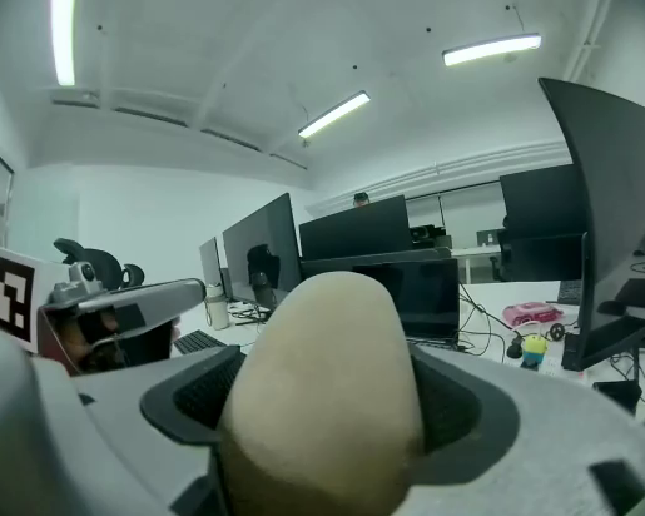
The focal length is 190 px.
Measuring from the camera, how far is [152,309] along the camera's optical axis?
10.8 centimetres

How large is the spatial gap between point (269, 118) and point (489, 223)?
3.953 metres

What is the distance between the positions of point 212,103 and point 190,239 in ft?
6.480

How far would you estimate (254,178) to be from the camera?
3.262m

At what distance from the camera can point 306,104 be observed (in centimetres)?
252.2

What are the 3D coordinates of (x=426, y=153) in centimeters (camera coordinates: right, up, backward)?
(168.2, 167.7, -260.3)

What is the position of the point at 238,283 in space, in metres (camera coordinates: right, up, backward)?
(-0.415, -0.128, -0.883)

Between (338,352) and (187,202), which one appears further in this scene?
(187,202)

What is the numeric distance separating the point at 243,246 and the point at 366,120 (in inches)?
134.46

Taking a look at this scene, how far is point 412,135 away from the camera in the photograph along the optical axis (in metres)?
2.665

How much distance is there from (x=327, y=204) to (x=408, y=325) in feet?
11.624

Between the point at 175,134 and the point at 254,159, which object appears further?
the point at 254,159

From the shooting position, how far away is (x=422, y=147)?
2.615m

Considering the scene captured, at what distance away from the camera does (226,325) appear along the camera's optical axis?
2.569ft

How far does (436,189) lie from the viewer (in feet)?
9.059

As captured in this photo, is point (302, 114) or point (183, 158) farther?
point (302, 114)

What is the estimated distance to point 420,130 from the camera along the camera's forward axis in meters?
2.559
